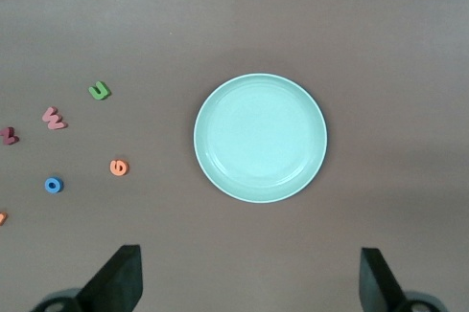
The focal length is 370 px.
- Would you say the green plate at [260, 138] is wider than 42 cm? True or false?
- False
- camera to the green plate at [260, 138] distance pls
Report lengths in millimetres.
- Approx. 575 mm
